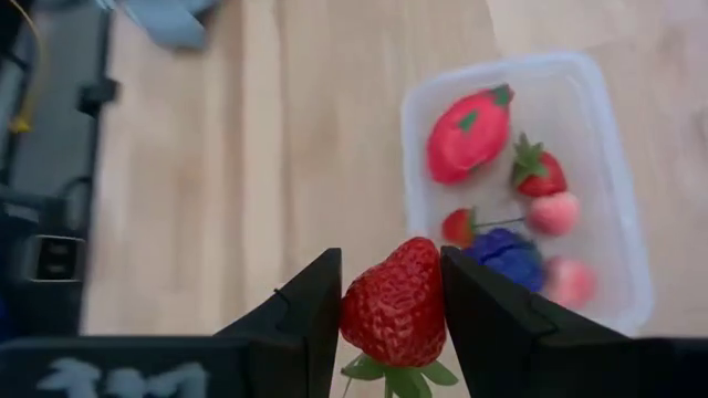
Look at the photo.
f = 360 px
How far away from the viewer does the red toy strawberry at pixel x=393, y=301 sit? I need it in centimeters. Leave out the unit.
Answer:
8.7
